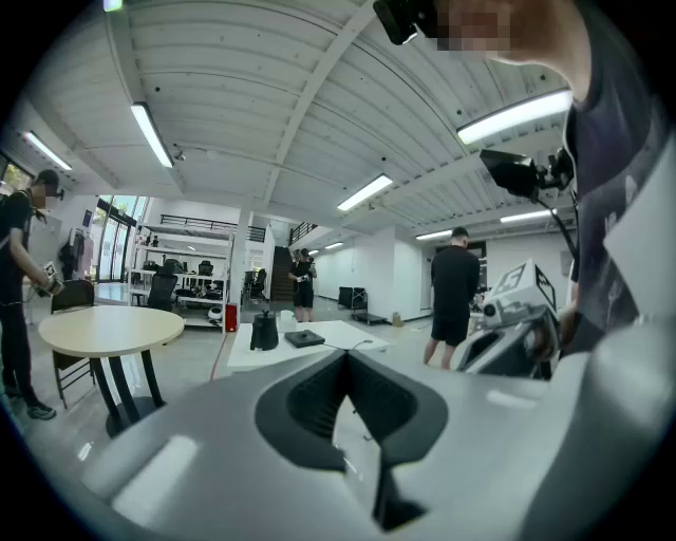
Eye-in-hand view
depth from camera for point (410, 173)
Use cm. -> 218.2 cm
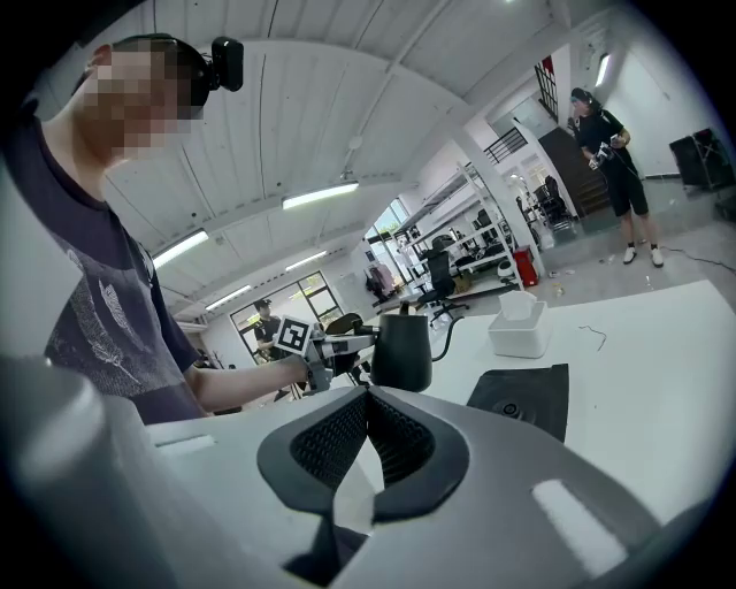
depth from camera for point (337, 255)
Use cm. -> 492.6 cm
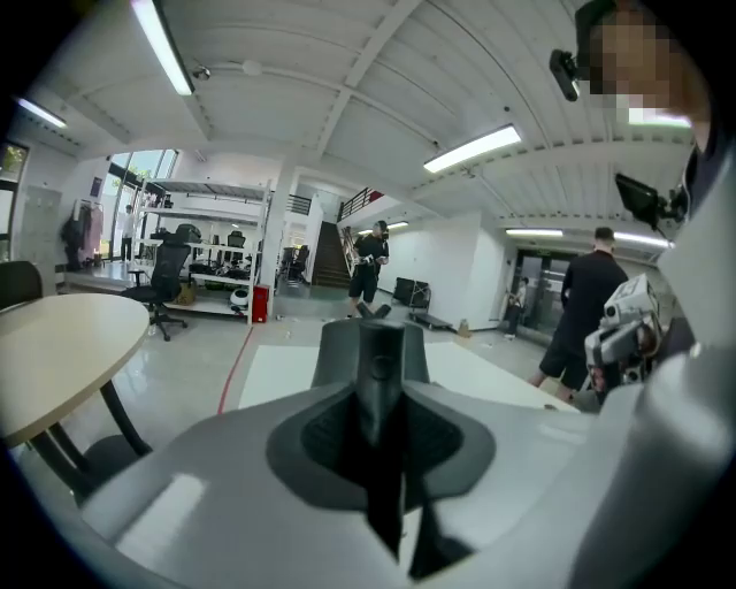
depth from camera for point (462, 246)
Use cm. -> 351.5 cm
